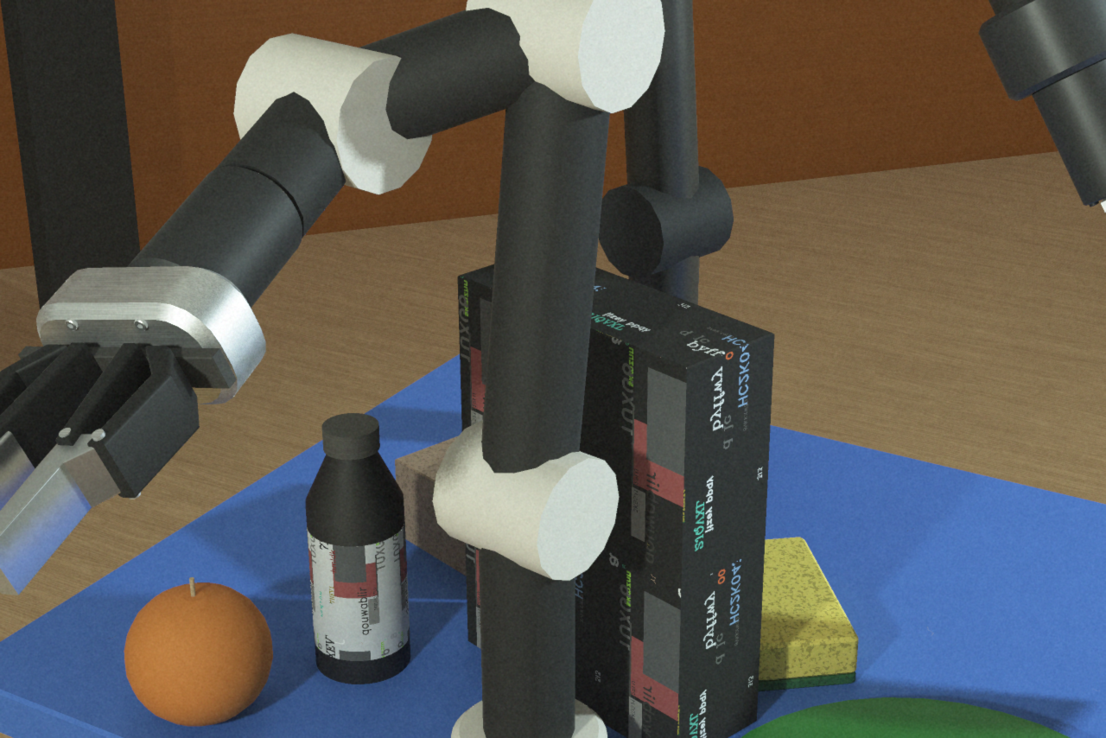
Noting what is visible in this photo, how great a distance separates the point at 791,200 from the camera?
4207 millimetres

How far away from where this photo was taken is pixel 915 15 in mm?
4272

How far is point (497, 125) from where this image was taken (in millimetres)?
4054

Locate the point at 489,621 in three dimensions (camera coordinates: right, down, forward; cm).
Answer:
(-3.0, 11.9, 86.7)

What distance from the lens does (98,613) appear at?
42.28 inches

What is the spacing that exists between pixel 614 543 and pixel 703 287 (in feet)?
9.259

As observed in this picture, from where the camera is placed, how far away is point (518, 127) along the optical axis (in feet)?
2.579

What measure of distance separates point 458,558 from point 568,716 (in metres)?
0.235

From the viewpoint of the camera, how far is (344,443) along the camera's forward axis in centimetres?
95.9

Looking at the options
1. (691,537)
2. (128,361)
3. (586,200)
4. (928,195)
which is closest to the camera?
(128,361)

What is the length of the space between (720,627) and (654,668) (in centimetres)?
3.9

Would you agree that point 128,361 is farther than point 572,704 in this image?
No

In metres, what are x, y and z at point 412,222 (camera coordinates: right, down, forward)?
(-0.310, -0.324, 4.080)

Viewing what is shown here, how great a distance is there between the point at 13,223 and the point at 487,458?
125.11 inches

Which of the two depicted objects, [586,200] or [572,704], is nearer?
[586,200]

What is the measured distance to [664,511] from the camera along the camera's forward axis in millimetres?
883

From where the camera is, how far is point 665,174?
3.842ft

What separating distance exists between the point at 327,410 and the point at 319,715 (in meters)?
2.232

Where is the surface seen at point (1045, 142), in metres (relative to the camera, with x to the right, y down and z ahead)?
(1.206, -0.555, 4.518)

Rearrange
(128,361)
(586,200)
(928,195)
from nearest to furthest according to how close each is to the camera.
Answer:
(128,361) → (586,200) → (928,195)

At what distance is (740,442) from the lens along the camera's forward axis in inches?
34.95

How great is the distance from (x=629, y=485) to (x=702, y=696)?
11.9 centimetres

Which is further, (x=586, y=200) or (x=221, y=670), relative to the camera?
(x=221, y=670)
